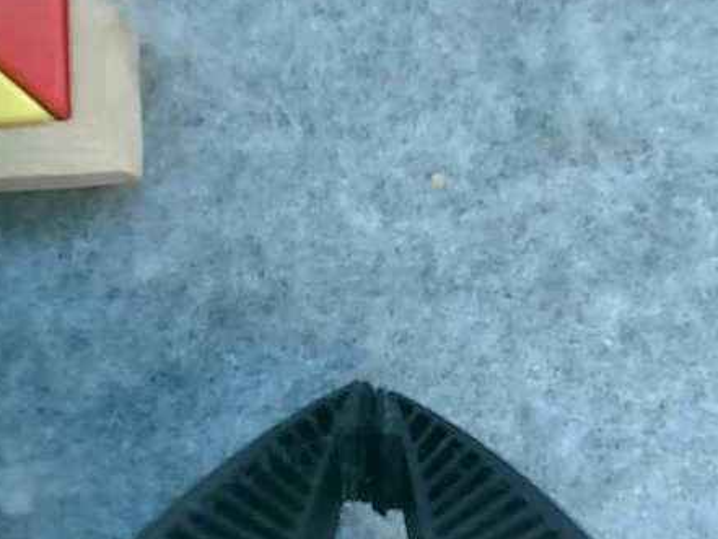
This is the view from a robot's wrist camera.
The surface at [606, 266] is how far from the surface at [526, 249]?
1.5 centimeters

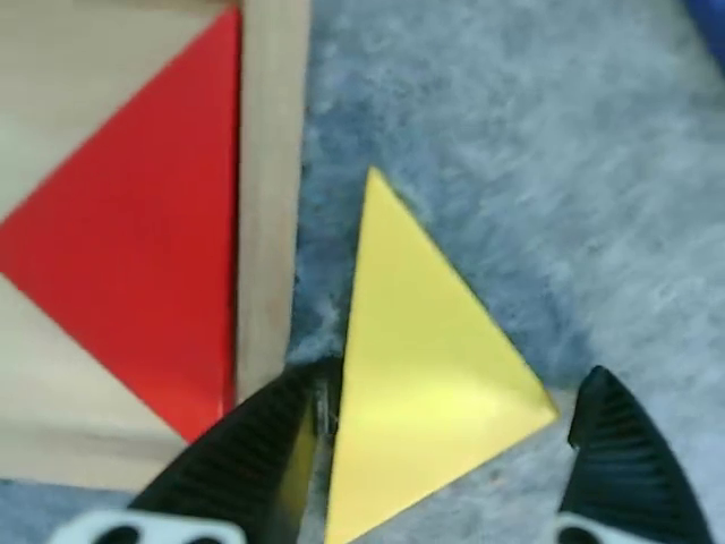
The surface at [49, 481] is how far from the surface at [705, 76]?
16.6 centimeters

